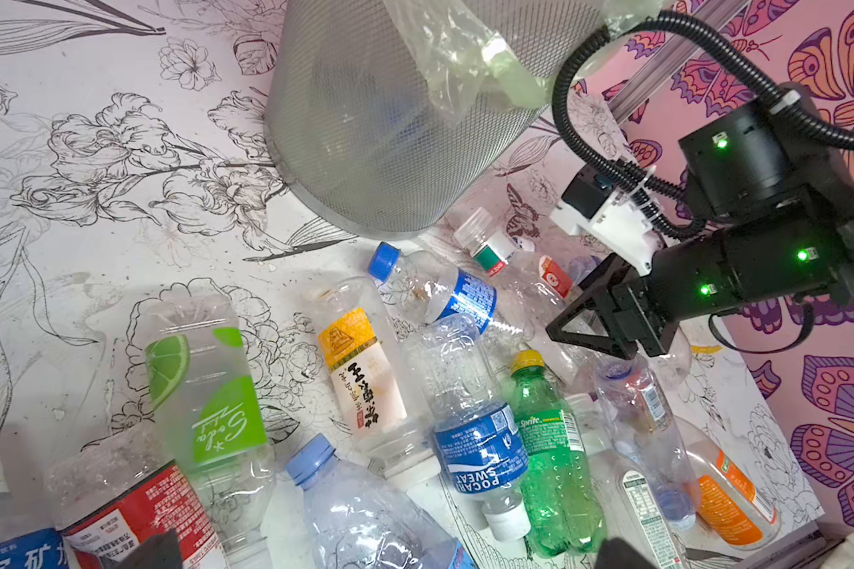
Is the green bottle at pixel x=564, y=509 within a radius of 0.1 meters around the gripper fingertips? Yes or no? No.
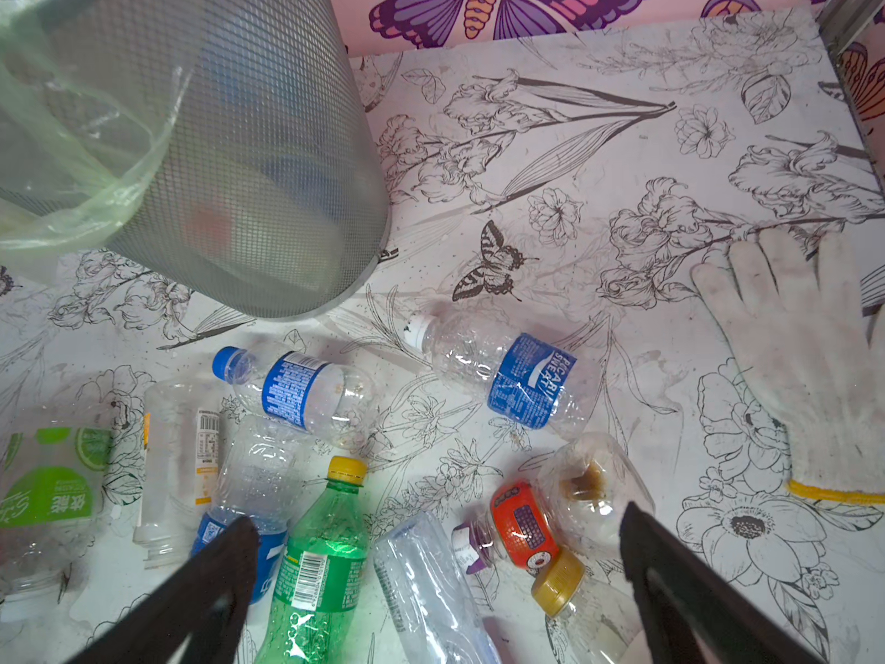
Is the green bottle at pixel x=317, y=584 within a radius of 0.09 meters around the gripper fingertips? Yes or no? No.
